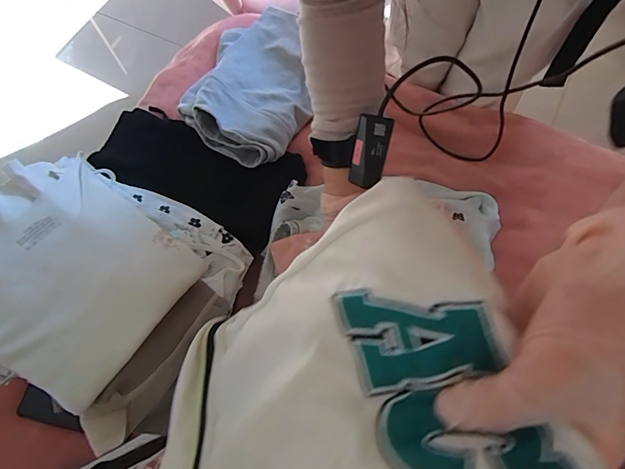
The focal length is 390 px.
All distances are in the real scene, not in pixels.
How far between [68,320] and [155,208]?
0.19 metres

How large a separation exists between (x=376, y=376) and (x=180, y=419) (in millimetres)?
211

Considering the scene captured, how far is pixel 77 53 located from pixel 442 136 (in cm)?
164.4

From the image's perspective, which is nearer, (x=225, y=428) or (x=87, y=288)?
(x=225, y=428)

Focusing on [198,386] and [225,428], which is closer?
[225,428]

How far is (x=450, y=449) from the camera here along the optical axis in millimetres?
177

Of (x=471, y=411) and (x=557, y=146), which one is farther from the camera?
(x=557, y=146)

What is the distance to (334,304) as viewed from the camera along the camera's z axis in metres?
0.21

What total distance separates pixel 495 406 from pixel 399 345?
4.6 centimetres

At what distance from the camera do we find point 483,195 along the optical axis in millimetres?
609

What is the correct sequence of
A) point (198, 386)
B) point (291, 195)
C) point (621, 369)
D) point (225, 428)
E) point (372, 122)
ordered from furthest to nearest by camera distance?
point (291, 195), point (372, 122), point (198, 386), point (225, 428), point (621, 369)

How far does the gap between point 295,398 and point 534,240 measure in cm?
53.9

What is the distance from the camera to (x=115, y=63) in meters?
1.82

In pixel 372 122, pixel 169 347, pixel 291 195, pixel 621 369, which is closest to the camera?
pixel 621 369

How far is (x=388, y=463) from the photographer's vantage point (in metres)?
0.18

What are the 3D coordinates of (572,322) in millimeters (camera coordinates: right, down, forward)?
(106, 36, 164)

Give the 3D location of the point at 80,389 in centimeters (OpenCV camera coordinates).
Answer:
(-23.2, 15.4, 38.3)

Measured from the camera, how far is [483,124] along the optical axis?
632 millimetres

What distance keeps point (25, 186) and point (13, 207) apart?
0.114 feet

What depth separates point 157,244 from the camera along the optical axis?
1.443 feet

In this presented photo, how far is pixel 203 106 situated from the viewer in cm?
55.3

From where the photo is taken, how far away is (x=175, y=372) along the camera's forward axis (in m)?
0.43

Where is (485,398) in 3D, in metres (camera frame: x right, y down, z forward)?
(0.073, 0.069, 0.168)
